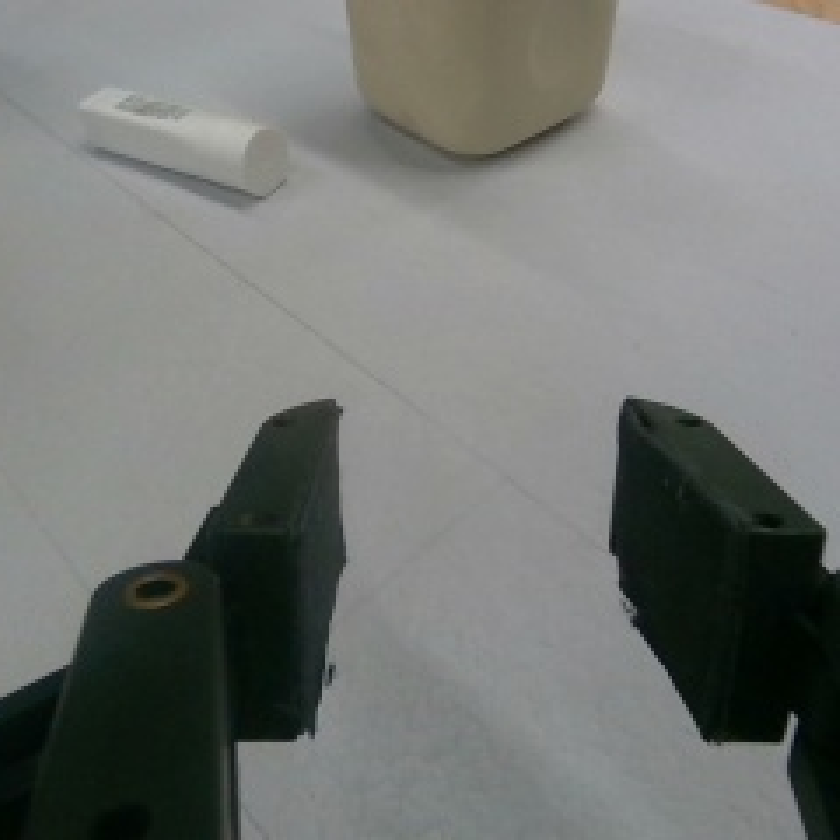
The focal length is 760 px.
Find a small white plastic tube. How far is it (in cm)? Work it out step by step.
Location: (215, 148)
Opposite edges: (175, 170), (192, 110)
Size in pixels = √((192 - 175)² + (170 - 110)²) = 62 px
Real size ≈ 2.3 cm
Distance from the camera = focal length · real size / size in pixels = 760 · 2.3 / 62 = 28.2 cm
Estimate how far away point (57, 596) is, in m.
0.175
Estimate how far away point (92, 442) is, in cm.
20.6
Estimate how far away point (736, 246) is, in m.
0.246
